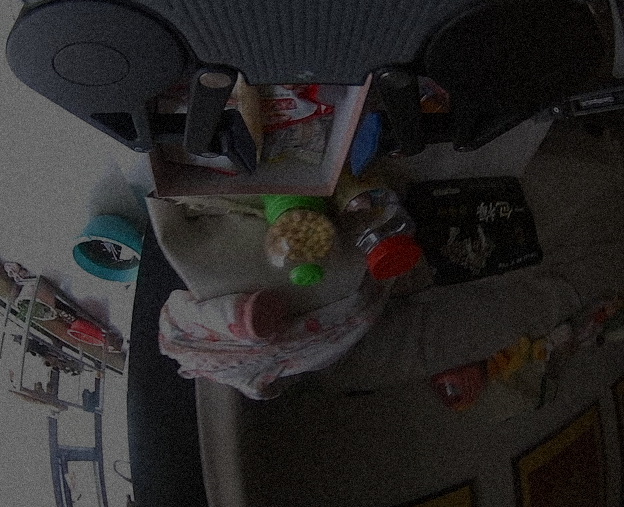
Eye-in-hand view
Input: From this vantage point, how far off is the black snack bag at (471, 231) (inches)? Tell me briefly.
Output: Maybe 16.6 in.
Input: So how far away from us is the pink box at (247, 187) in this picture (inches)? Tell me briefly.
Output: Roughly 12.4 in from the viewpoint.
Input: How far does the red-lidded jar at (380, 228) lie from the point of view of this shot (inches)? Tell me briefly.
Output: 13.6 in from the camera.
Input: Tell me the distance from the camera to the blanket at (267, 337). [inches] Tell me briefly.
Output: 14.7 in or so.
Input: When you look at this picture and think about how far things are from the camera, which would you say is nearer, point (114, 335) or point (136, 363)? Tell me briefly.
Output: Looks like point (136, 363).
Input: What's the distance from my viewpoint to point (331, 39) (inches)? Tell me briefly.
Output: Close to 1.7 in.
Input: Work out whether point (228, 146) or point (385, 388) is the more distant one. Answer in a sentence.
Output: I think point (385, 388).
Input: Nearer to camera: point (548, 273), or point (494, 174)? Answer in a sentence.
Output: It's point (494, 174).
